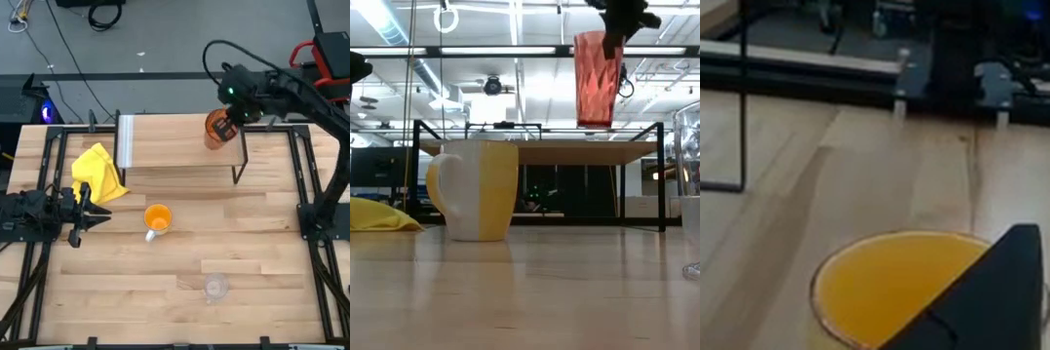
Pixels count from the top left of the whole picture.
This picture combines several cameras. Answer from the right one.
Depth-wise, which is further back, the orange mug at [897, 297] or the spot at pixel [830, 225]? I think the spot at pixel [830, 225].
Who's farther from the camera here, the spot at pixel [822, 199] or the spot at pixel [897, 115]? It would be the spot at pixel [897, 115].
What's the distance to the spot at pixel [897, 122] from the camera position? The spot at pixel [897, 122] sits about 73.3 cm away.
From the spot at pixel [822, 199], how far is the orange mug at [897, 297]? The distance is about 27.7 cm.
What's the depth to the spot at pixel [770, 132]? Maybe 68.8 cm.
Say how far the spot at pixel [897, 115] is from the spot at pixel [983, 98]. Estimated: 9.4 cm.
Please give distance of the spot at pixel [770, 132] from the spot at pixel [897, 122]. Around 12.8 cm, point to point.
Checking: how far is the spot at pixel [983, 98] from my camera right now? Close to 74.8 cm.
